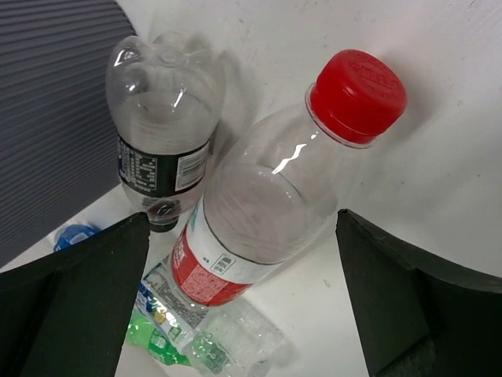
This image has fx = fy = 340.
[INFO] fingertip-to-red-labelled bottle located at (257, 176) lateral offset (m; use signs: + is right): +0.007
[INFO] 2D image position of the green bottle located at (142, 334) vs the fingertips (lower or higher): lower
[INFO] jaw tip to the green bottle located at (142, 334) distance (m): 0.375
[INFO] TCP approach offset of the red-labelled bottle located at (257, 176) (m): 0.019
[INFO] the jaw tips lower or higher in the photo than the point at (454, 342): higher
